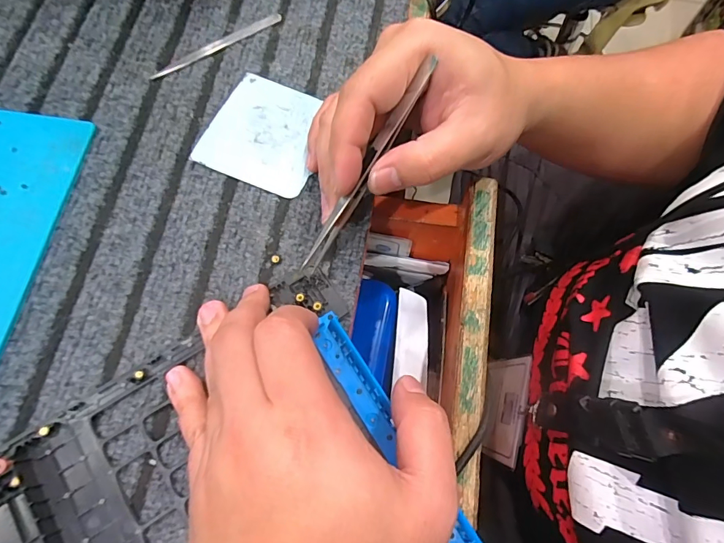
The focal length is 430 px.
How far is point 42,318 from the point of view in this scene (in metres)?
0.263

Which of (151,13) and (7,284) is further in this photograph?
(151,13)

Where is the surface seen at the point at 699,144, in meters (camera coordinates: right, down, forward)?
(0.258, -0.097, 0.303)

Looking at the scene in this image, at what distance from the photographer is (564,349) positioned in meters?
0.321

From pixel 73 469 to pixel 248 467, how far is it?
0.128 metres

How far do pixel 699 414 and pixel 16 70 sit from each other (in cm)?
48.1

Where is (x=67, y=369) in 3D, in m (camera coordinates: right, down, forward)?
(-0.161, 0.054, 0.253)

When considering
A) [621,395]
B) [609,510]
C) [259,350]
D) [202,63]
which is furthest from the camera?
[202,63]

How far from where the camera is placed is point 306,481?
0.156m

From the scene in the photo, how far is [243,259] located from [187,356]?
2.49 inches

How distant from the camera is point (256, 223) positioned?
0.276 metres

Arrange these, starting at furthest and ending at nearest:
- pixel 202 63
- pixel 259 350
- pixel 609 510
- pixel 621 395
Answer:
1. pixel 202 63
2. pixel 621 395
3. pixel 609 510
4. pixel 259 350

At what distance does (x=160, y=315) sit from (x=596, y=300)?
0.990ft

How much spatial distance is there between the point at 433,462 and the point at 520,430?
20.7 centimetres

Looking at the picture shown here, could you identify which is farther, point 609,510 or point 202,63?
point 202,63

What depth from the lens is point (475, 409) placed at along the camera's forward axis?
23.5 cm

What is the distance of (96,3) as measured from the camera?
344 millimetres

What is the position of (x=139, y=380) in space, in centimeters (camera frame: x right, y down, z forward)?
(-11.9, 5.9, 24.4)

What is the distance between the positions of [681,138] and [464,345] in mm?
234

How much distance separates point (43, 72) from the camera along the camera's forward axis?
323 millimetres

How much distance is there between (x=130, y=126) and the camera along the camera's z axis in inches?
11.95

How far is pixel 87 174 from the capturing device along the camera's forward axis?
29.3 cm
